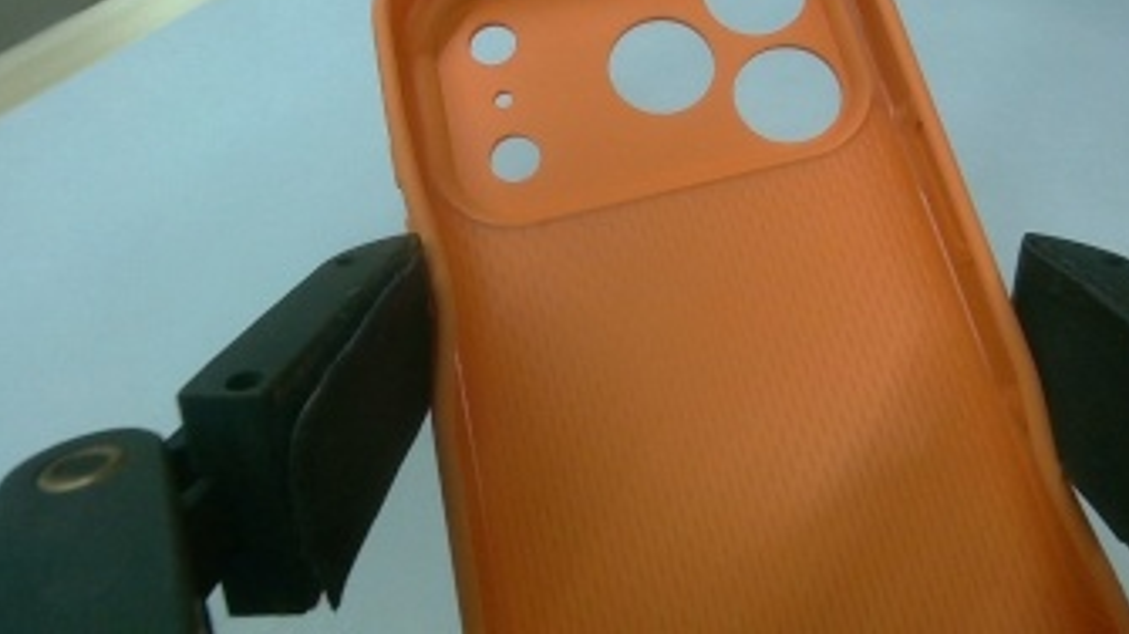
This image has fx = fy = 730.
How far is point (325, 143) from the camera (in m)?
0.257
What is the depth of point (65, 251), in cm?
24.1
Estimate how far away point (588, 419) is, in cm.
8.9
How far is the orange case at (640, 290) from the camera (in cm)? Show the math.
Actual size ≈ 6.6 cm
Edge pixels: (441, 320), (981, 239)
Size in pixels = √((981 − 441)² + (320 − 239)²) = 546 px
Depth = focal length × actual size ÷ size in pixels = 730 × 6.6 ÷ 546 = 8.8 cm
